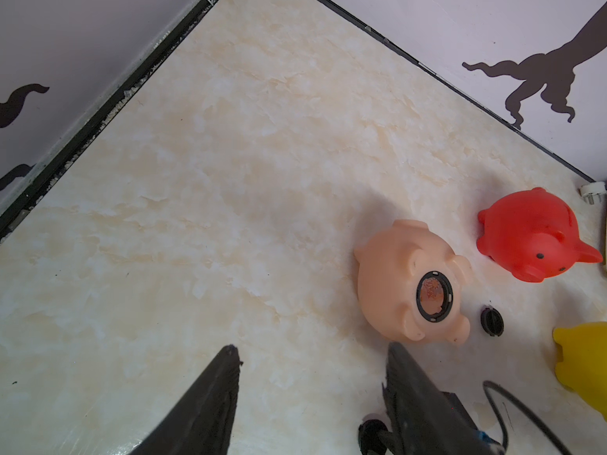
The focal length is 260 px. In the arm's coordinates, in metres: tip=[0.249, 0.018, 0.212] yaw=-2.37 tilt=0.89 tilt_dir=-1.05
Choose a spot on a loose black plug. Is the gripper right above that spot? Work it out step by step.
Loose black plug: pixel (491, 320)
Spot straight below the gripper: (253, 337)
Offset right in the image ~ 0.326 m
Offset up in the image ~ 0.016 m
Image right, in the arm's axes = (cos(yaw), sin(yaw)) = (cos(-2.37), sin(-2.37)) = (-0.717, -0.697)
Image up, in the arm's axes = (-sin(yaw), cos(yaw)) = (0.697, -0.717)
Move = offset right * image right + offset up * image up = 0.326 * (-0.717, -0.697) + 0.016 * (0.697, -0.717) = (-0.223, -0.239) m
Target = tip + move = (0.249, 0.018) + (-0.223, -0.239) = (0.026, -0.221) m
Distance to move = sqrt((-0.223)**2 + (-0.239)**2) = 0.327 m
Lined up (within 0.02 m)? 0.327 >= 0.02, so no
